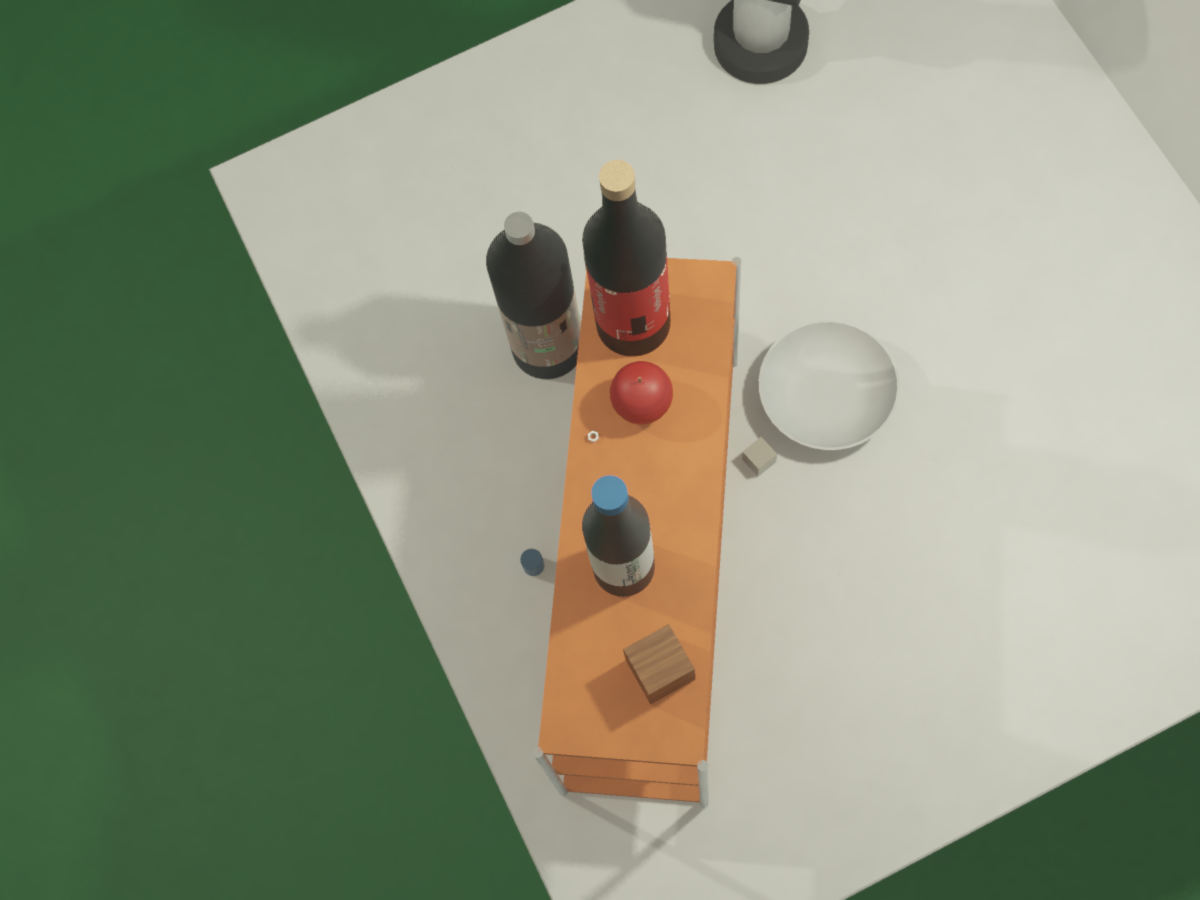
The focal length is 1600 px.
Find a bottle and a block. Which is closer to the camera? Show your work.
Bottle: pixel (535, 296), depth ≈ 168.9 cm
Block: pixel (659, 664), depth ≈ 145.7 cm
Comparison: 145.7 < 168.9
Closer: block
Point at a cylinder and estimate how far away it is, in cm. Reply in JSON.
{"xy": [532, 562], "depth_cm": 180.1}
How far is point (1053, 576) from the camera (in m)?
1.786
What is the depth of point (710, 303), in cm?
162.7
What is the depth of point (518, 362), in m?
1.894
